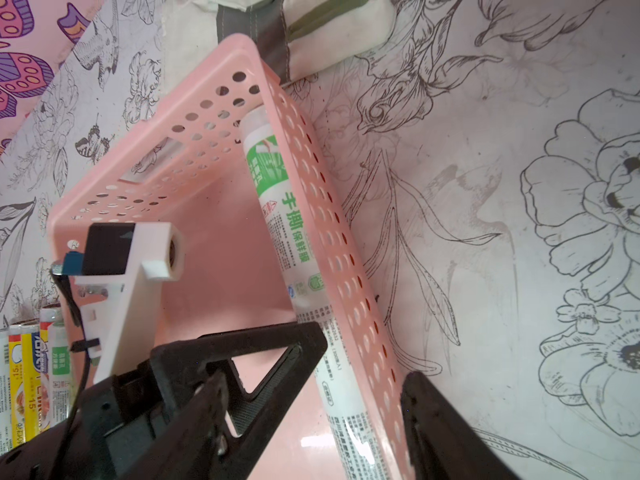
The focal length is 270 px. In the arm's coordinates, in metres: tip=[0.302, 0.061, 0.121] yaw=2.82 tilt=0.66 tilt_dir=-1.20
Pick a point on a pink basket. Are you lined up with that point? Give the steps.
Pink basket: at (196, 185)
Where the gripper would land if lowered straight down: (356, 346)
Offset right in the image ≈ -0.181 m
Offset up in the image ≈ 0.099 m
Image right, in the arm's axes = (cos(yaw), sin(yaw)) = (cos(2.82), sin(2.82)) = (-0.949, 0.316)
Image up, in the arm's axes = (-sin(yaw), cos(yaw)) = (-0.316, -0.949)
Move = offset right · image right + offset up · image up = -0.181 · (-0.949, 0.316) + 0.099 · (-0.316, -0.949) = (0.140, -0.151) m
Goal = tip + move = (0.302, 0.061) + (0.140, -0.151) = (0.442, -0.090) m
Distance to move = √(0.140² + (-0.151)²) = 0.206 m
Lined up (within 0.02 m)? 0.206 ≥ 0.02, so no
